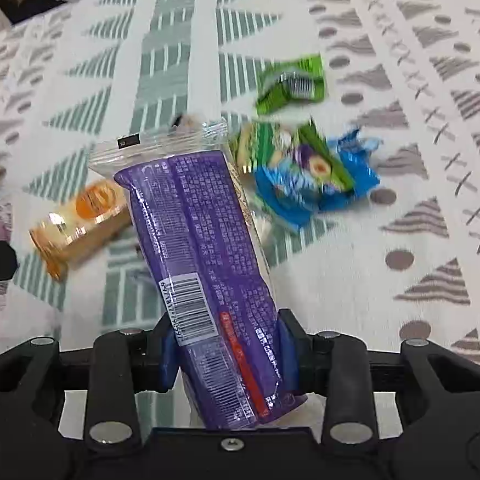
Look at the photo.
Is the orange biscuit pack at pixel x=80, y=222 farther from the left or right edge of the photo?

right

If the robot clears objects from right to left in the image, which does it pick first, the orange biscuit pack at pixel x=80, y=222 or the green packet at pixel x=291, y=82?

the green packet

